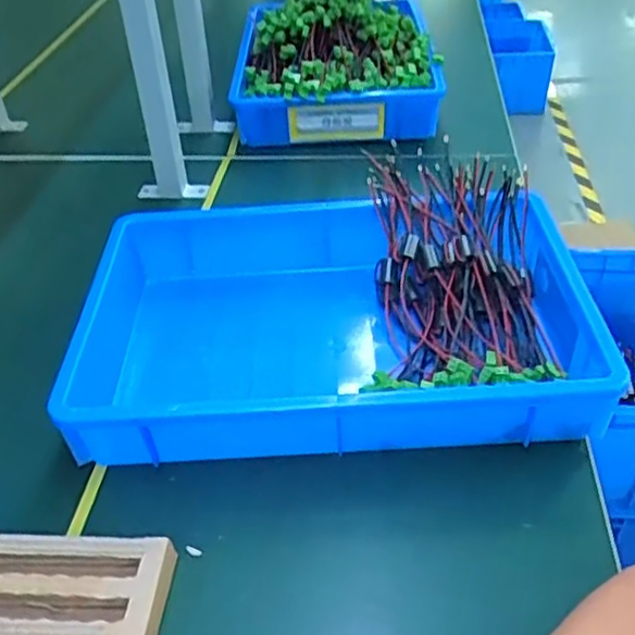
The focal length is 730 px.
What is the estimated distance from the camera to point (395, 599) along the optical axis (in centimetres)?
49.4

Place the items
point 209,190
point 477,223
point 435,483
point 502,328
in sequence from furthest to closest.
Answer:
point 209,190 → point 477,223 → point 502,328 → point 435,483

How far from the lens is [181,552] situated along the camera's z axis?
527 millimetres

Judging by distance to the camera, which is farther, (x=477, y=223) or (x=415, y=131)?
(x=415, y=131)

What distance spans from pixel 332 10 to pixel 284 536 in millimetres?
681

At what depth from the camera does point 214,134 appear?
988mm

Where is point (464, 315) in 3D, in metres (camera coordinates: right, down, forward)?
(0.136, -0.001, 0.672)

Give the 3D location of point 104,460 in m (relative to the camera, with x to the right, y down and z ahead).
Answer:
(-0.170, 0.114, 0.579)

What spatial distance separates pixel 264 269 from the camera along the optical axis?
2.529 ft

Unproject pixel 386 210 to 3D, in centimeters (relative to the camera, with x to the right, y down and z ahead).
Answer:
(6.9, -10.7, 72.6)

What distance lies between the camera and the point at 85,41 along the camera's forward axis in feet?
3.242

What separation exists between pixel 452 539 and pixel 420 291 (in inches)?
10.43

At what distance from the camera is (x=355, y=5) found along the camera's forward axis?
0.927 meters

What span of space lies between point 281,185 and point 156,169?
0.194m

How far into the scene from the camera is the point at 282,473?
0.584 meters

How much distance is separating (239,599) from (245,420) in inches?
4.93

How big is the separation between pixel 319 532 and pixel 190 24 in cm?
64.3

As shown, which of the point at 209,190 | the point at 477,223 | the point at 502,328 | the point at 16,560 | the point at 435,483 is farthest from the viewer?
the point at 209,190

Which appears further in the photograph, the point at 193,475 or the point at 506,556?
the point at 193,475

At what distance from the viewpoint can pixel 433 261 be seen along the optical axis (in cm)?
70.1

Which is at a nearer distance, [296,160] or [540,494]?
[540,494]

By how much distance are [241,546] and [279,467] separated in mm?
76

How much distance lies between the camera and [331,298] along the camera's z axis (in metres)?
0.750
